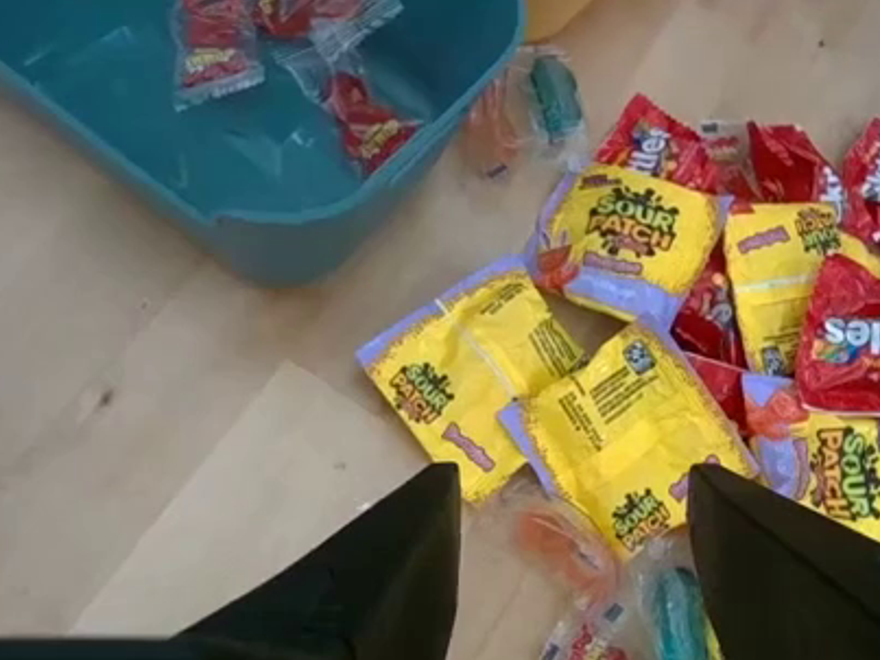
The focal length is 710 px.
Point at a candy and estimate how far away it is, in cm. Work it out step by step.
Position in the image: (479, 348)
Endpoints: (412, 430), (559, 327)
Size in pixels = √((559 - 412)² + (430 - 327)²) = 179 px
Real size ≈ 7.4 cm
Depth = focal length × real size / size in pixels = 710 × 7.4 / 179 = 29.4 cm
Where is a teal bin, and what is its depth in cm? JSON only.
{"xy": [236, 162], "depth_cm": 28.2}
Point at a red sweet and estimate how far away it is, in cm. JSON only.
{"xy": [708, 326], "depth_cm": 30.1}
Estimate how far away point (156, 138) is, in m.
0.275
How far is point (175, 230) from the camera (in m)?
0.268
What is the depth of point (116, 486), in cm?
23.6
